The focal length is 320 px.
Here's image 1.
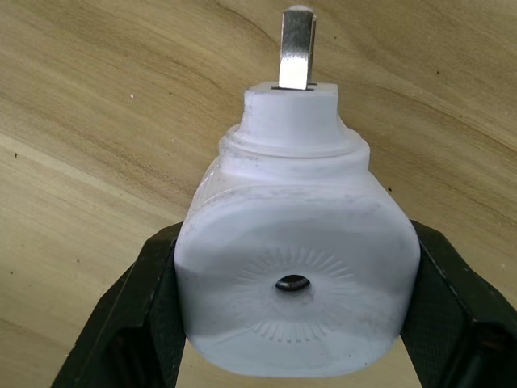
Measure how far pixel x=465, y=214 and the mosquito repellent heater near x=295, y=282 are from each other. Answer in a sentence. Taking depth into account, pixel x=465, y=214 and the mosquito repellent heater near x=295, y=282 are 8.7 cm apart.
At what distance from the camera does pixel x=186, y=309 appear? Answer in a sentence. The estimated depth of pixel x=186, y=309 from the camera is 7.5 cm.
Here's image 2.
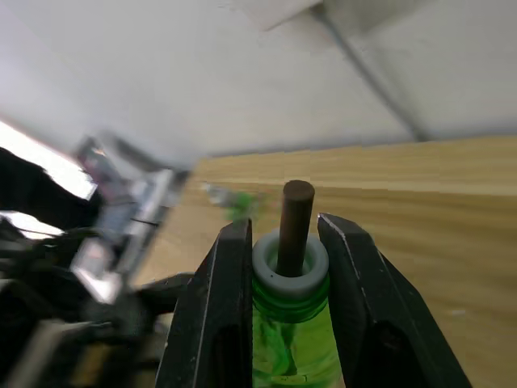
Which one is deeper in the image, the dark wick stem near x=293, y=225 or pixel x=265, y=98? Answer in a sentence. Out of pixel x=265, y=98 and the dark wick stem near x=293, y=225, the one further from the camera is pixel x=265, y=98.
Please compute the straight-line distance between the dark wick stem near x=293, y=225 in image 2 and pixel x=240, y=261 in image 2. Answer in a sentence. The distance separating the dark wick stem near x=293, y=225 in image 2 and pixel x=240, y=261 in image 2 is roughly 1.6 cm.
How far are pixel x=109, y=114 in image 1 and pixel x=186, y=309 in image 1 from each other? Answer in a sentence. The distance from pixel x=109, y=114 in image 1 to pixel x=186, y=309 in image 1 is 7.5 cm.
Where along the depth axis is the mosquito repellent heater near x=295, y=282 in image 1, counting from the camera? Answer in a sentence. The distance between the camera and the mosquito repellent heater near x=295, y=282 in image 1 comes out to 7.6 cm.
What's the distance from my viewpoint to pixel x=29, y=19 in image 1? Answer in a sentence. The z-distance from the camera to pixel x=29, y=19 in image 1 is 10.1 cm.
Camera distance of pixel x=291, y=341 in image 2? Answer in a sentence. Looking through the camera, pixel x=291, y=341 in image 2 is about 8.9 cm away.
